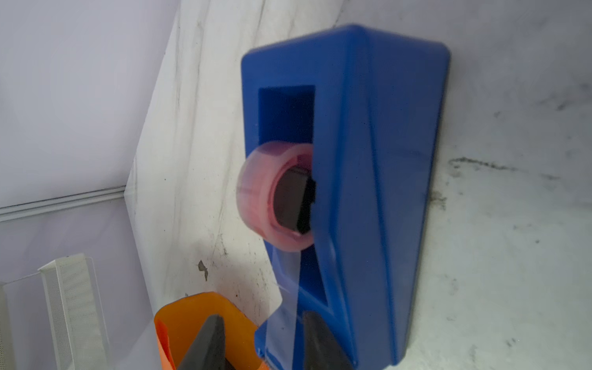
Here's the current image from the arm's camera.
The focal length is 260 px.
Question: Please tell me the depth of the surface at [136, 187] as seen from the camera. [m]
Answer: 0.607

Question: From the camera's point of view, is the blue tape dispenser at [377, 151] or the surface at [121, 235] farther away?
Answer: surface at [121, 235]

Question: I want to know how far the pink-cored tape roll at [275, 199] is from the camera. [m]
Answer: 0.101

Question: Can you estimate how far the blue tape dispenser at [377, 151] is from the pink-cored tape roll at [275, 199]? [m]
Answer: 0.039

